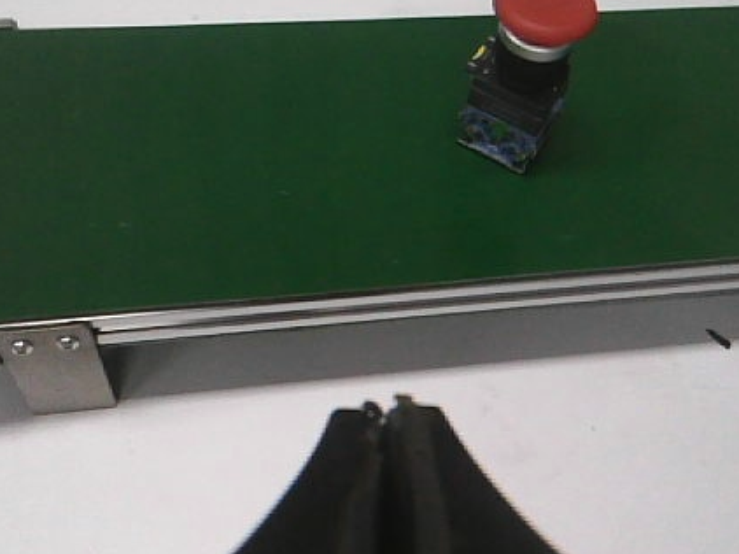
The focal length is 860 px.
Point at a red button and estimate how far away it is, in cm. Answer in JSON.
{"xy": [545, 6], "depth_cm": 30.6}
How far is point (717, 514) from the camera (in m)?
0.36
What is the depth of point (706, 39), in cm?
41.8
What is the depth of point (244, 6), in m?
0.50
